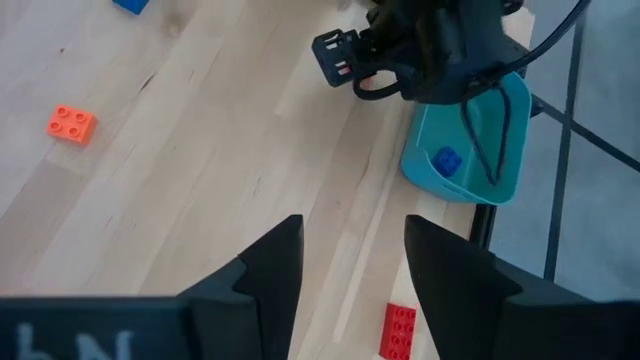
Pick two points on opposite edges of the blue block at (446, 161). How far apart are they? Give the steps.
Actual size ~ 3.8 cm
Edge pixels: (436, 154), (457, 169)
Apparent size = sqrt((457 - 436)**2 + (169 - 154)**2) = 26 px
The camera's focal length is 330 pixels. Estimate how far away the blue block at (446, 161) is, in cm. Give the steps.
Depth = focal length * actual size / apparent size = 330 * 3.8 / 26 = 48.2 cm
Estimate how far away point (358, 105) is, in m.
0.462
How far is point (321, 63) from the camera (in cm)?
34.1
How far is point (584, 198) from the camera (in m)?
1.776
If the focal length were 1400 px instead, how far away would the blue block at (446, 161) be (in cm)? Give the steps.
Depth = focal length * actual size / apparent size = 1400 * 3.8 / 26 = 204.6 cm
